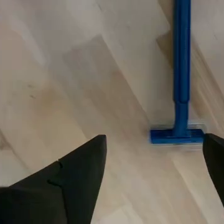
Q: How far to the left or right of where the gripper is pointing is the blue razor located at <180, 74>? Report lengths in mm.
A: right by 15 millimetres
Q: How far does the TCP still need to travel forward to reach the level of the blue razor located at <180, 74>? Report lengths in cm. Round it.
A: 3 centimetres
